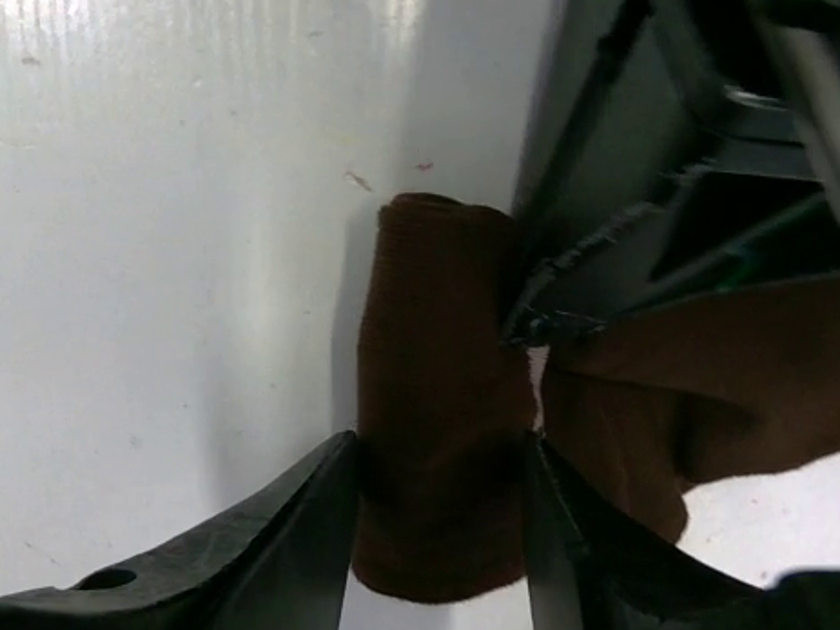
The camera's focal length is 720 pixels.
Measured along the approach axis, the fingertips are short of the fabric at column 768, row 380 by 3.0 centimetres.
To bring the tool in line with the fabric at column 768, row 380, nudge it right.
